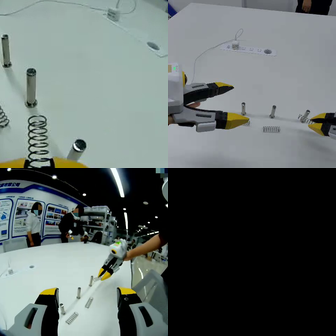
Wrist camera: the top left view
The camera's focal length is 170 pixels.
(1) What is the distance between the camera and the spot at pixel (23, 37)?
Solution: About 35.8 cm.
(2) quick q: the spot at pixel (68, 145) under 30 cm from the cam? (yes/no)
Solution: Yes.
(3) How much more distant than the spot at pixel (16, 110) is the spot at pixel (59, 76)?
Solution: About 6.8 cm.
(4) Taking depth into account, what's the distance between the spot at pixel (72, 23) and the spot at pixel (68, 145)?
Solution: About 36.0 cm.
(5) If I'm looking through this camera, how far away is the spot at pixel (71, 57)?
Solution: About 33.3 cm.
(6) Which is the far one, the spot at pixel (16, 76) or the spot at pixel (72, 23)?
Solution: The spot at pixel (72, 23).
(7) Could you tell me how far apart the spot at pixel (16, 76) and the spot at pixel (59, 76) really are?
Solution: About 7.0 cm.
